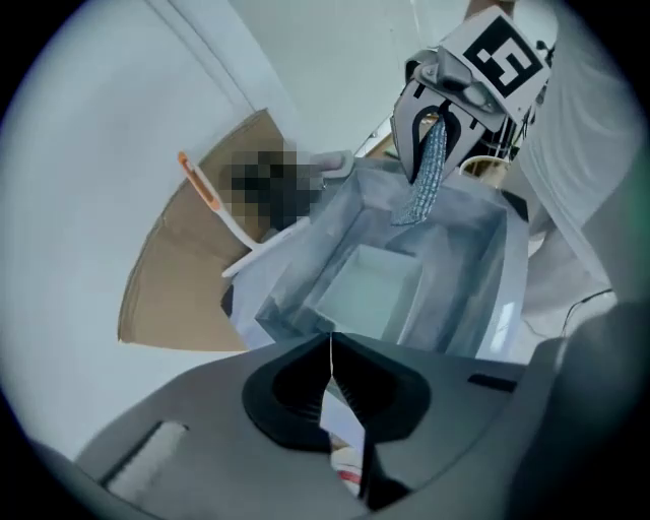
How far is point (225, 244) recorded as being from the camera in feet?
1.00

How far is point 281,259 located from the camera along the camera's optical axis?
0.30 metres

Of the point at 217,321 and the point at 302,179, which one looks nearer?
the point at 302,179

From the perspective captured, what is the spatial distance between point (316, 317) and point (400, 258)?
24.3cm

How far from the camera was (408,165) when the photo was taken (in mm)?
148

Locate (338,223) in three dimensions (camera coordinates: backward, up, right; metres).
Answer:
(-0.379, 0.089, 0.029)

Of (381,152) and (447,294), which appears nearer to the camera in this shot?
(447,294)

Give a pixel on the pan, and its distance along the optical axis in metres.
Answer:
[372,296], 0.307 metres

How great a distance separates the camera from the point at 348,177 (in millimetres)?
336

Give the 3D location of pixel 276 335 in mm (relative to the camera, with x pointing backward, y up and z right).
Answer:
(-260, -142, -93)

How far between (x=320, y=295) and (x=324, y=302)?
0.09m

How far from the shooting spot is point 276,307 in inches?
12.41

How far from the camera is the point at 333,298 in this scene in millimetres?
314

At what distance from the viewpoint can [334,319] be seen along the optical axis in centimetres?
28.7

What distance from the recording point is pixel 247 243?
28.0cm

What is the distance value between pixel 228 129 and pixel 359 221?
1.287 ft

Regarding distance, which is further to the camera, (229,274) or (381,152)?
(381,152)

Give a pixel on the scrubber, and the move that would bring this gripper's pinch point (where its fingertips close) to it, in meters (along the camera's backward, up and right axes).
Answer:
[426, 177], offset (-0.017, 0.135, 0.091)

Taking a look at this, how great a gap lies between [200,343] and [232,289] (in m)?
0.22
